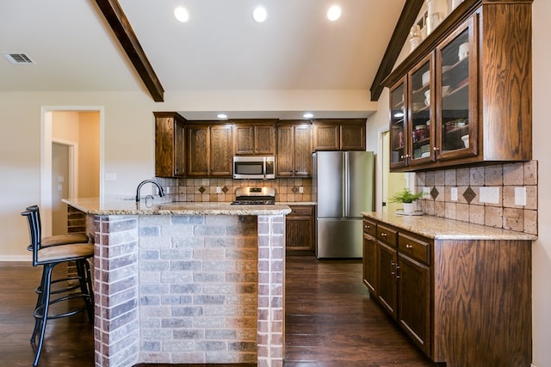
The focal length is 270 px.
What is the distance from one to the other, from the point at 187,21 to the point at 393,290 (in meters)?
3.54

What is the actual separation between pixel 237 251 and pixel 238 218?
8.6 inches

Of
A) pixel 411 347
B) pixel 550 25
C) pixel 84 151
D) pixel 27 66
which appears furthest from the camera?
pixel 84 151

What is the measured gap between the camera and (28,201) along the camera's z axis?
4016 mm

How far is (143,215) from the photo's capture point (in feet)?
5.71

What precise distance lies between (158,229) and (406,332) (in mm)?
1930

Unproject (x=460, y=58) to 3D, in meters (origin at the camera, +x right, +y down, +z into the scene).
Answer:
(1.25, -0.85, 1.81)

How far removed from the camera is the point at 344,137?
4594 millimetres

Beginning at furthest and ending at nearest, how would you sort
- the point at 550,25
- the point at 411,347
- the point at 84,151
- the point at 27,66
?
the point at 84,151 → the point at 27,66 → the point at 411,347 → the point at 550,25

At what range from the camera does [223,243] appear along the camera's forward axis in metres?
1.78

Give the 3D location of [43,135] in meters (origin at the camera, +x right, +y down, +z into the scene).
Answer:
(-3.50, -0.73, 4.04)

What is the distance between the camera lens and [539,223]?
158 centimetres

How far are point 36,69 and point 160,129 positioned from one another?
169cm

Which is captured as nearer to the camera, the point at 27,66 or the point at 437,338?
the point at 437,338

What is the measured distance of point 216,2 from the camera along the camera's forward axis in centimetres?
295

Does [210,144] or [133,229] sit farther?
[210,144]

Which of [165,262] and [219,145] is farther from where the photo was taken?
[219,145]

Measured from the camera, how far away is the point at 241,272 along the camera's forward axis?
5.84 feet

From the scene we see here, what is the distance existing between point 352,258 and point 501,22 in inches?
131

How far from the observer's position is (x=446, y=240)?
5.43ft

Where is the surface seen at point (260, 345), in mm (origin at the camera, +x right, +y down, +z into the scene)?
(-94, 1014, 1679)

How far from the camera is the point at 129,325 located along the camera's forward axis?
1745mm

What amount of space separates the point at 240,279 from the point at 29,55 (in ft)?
13.1
